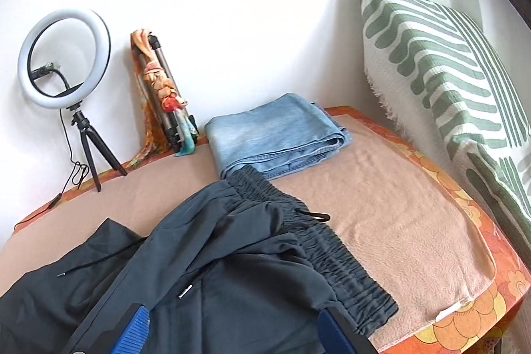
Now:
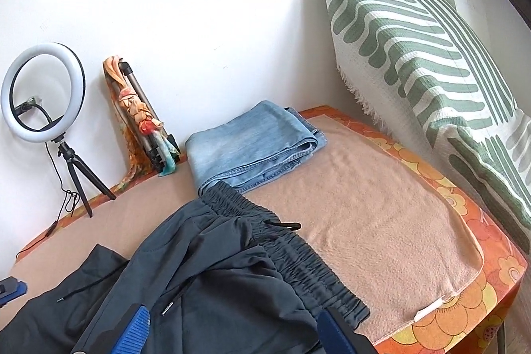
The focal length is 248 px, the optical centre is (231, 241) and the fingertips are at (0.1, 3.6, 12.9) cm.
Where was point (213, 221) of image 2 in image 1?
[239, 204]
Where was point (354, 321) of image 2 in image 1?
[384, 315]
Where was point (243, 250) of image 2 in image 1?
[274, 236]
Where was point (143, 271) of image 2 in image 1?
[162, 250]
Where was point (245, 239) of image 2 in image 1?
[276, 225]
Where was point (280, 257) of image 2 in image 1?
[311, 246]
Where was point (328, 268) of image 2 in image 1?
[357, 262]
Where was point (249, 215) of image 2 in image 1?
[279, 202]
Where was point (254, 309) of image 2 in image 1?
[283, 297]
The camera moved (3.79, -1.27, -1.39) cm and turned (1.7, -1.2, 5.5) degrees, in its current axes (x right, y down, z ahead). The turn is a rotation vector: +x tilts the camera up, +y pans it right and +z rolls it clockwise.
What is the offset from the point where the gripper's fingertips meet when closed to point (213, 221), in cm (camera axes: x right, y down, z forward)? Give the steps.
In image 1: (239, 204)
Lens distortion: small
With the camera's turn undone = (239, 204) rotated by (-1.7, 1.2, -5.5) degrees = (241, 211)
Parallax in x = 241 - 213 = 28 px
Pixels from centre = 241 - 231 = 10 px
Depth = (focal length * move right - pixels from centre * move ahead) / parallax = (248 * 3.79 - 10 * (-1.39)) / 28 = (939.92 - (-13.9)) / 28 = 953.82 / 28 = 34.1 cm
Right of the camera ≈ -2.6 cm
Down from the camera ≈ -2.9 cm
From the fingertips = (right, down, depth) - fingertips = (-2.6, -2.9, 34.1) - (0.1, 3.6, 12.9) = (-2.7, -6.5, 21.2) cm
Is that point where the fingertips would close? no
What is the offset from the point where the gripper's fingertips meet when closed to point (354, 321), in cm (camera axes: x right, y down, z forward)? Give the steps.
In image 1: (384, 315)
Lens distortion: too large to triangulate
Depth by eye ≈ 19.5 cm
Right of the camera ≈ 11.1 cm
Down from the camera ≈ 7.2 cm
From the fingertips = (right, down, depth) - fingertips = (11.1, 7.2, 19.5) - (0.1, 3.6, 12.9) = (11.0, 3.6, 6.6) cm
Is that point where the fingertips would close? no
